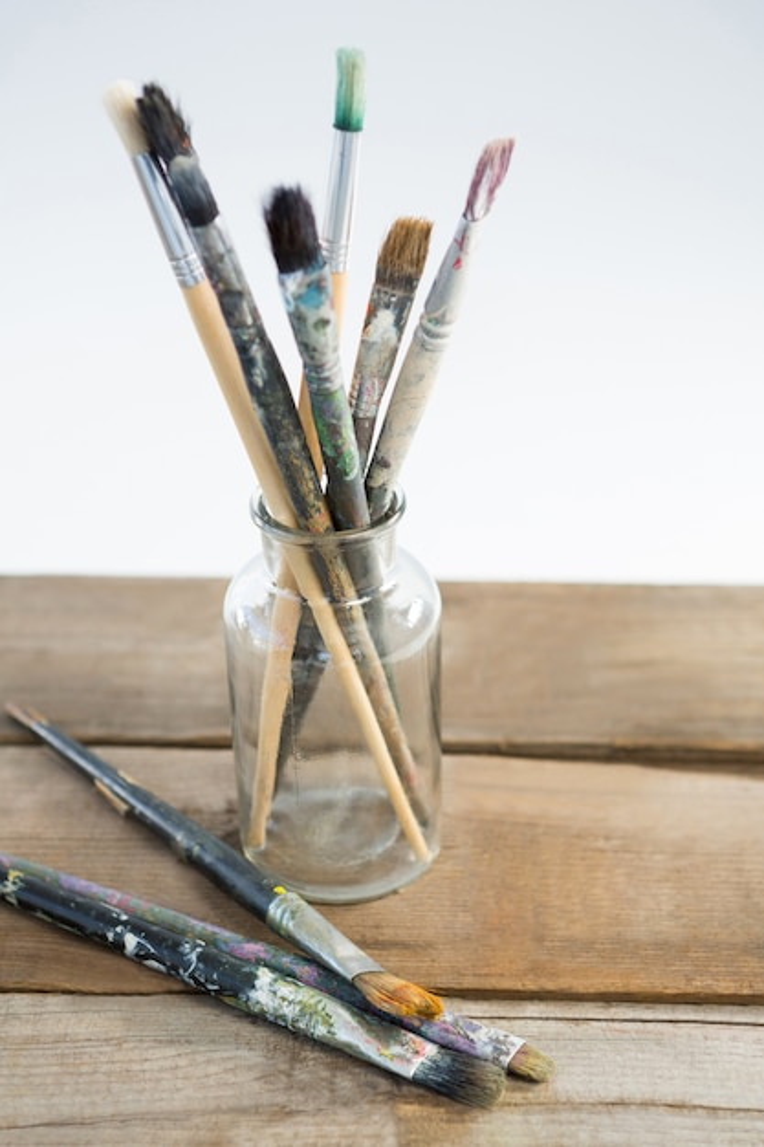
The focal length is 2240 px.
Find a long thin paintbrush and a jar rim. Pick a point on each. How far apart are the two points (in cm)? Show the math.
Long thin paintbrush: pixel (272, 484), depth ≈ 71.3 cm
Jar rim: pixel (332, 534), depth ≈ 71.6 cm
Gap across the image ≈ 2.5 cm
Depth gap = 71.6 − 71.3 = 0.3 cm
Straight-line distance = √(gap across the image² + depth gap²) = √(2.5² + 0.3²) = 2.5 cm
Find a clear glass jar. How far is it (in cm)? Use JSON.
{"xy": [334, 708], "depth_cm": 75.8}
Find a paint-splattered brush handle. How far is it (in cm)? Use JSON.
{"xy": [422, 369], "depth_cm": 69.6}
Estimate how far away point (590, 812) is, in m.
0.806
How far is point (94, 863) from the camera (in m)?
0.784
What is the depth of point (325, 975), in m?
0.716
